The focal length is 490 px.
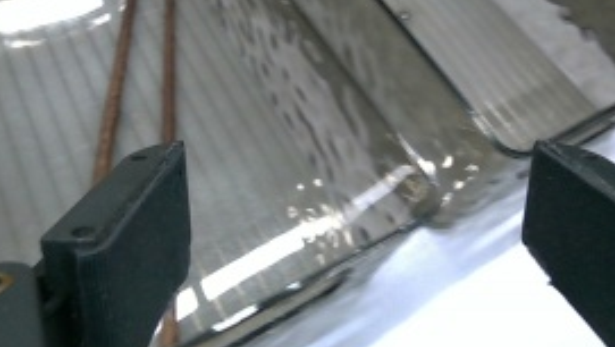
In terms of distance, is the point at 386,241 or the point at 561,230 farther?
the point at 386,241

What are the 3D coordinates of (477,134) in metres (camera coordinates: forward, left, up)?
(0.182, -0.064, 0.015)

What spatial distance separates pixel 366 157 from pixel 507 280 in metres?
0.10

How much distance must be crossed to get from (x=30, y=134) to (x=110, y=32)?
72 millimetres

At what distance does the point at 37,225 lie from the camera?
21.2cm

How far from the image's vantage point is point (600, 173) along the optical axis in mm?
83

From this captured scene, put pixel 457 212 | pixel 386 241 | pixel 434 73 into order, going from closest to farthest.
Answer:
pixel 386 241 → pixel 434 73 → pixel 457 212

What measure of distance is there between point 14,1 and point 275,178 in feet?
0.58

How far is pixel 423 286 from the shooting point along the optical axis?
22.8 cm

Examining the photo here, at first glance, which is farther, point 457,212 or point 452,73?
point 452,73

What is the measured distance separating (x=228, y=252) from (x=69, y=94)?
0.12 meters

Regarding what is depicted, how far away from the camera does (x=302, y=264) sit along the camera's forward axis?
0.726 feet

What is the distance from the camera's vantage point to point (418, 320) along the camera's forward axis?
221mm

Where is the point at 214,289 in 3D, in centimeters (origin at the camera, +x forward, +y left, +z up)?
(21.0, 3.9, -4.8)

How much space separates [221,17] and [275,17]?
0.07m

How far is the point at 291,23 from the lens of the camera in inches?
8.06

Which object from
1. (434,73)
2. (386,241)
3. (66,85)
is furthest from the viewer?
(66,85)

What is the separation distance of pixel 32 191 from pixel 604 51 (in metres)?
0.31

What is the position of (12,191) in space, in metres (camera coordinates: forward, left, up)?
(0.218, 0.128, -0.008)

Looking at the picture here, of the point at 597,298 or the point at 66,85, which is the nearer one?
the point at 597,298

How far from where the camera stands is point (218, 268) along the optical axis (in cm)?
21.5

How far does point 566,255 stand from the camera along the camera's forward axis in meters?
0.09

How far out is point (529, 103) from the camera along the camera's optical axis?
0.29 metres
